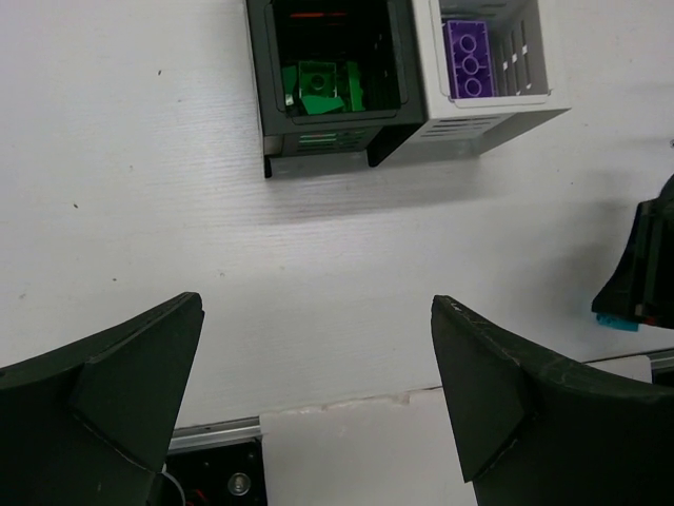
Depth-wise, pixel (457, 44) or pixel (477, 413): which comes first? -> pixel (477, 413)
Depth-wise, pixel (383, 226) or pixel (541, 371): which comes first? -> pixel (541, 371)
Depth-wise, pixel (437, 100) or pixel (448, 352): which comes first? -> pixel (448, 352)
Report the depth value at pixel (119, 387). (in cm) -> 9.4
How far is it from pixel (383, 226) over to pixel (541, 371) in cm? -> 32.6
